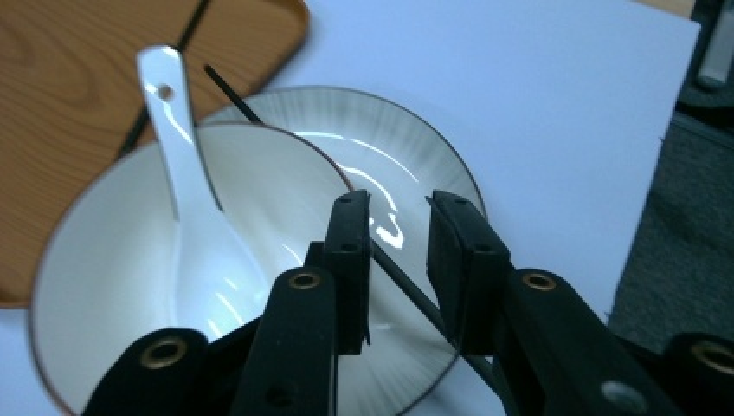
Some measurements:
**What's the range from the camera to pixel x=116, y=293?**
around 15.1 cm

**Length of the straight line joining pixel x=154, y=200 and pixel x=134, y=123?**
around 11.9 cm

**Taking depth into account, what's the distance between pixel x=302, y=221 and pixel x=135, y=52?**
around 20.2 cm

